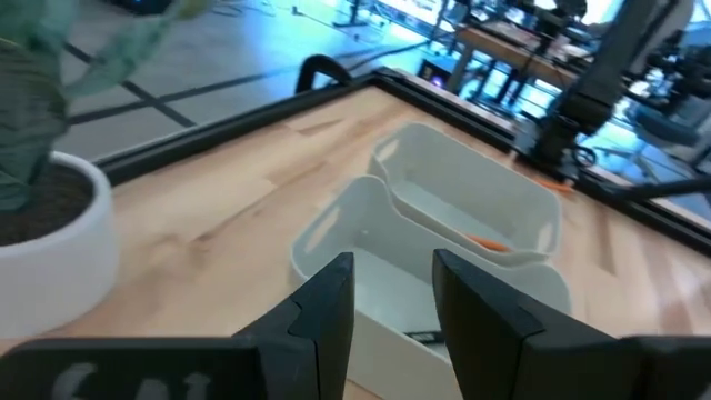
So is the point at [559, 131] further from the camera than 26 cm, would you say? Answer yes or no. Yes
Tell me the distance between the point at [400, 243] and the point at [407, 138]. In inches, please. 6.3
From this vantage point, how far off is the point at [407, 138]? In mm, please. 445
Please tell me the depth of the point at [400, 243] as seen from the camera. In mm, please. 337
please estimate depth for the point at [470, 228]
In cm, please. 44.9
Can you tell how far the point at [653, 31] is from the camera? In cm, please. 54.9
